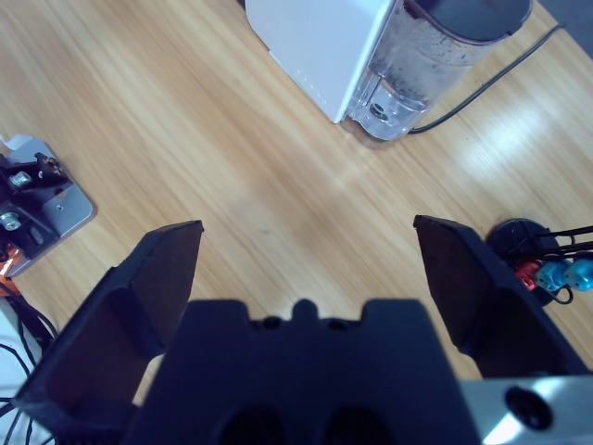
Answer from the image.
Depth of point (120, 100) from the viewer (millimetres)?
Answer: 313
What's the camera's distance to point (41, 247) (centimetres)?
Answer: 26.8
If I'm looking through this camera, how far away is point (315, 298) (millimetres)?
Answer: 304
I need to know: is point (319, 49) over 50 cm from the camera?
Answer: No.
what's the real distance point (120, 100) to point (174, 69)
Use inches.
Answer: 2.8
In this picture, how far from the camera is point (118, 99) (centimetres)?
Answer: 31.3
